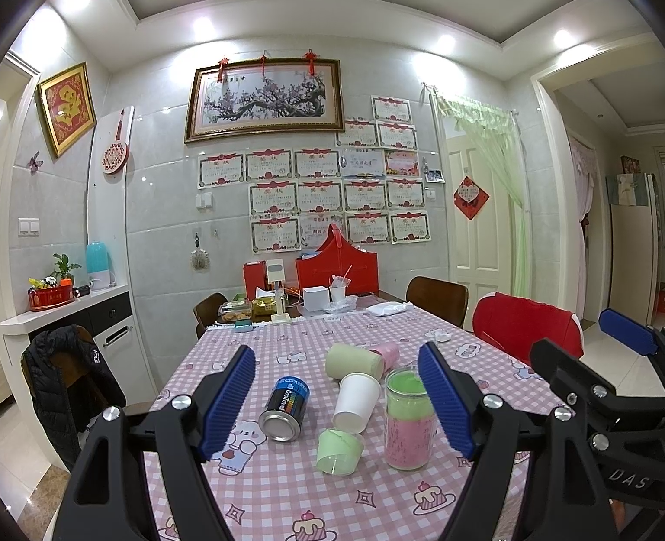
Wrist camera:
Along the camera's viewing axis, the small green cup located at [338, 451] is 26.8 centimetres out.
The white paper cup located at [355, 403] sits 36.6 centimetres from the camera.
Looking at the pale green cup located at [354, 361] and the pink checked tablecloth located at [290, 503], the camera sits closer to the pink checked tablecloth.
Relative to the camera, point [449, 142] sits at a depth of 228.3 centimetres.
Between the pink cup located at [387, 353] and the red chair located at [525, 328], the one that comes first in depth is the pink cup.
